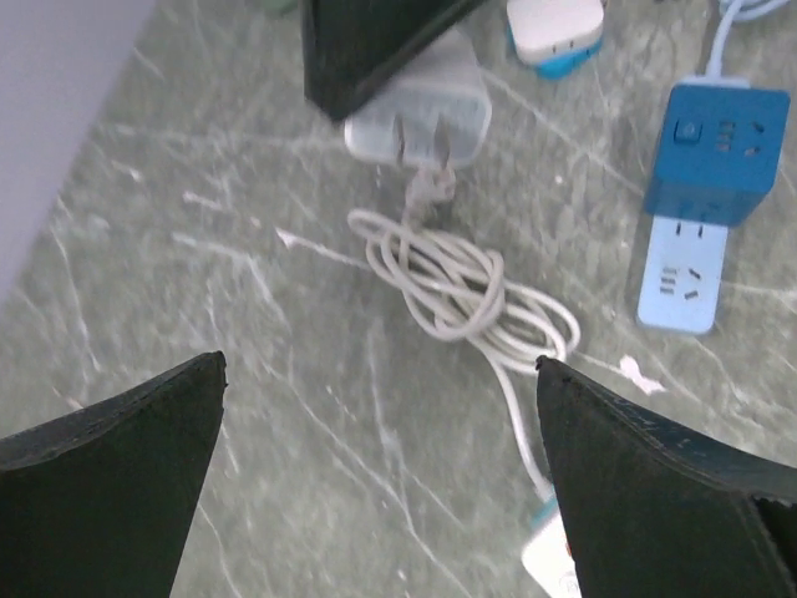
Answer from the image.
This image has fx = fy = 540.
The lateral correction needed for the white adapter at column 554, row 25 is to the right.
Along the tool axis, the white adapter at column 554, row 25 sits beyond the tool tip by 33 centimeters.
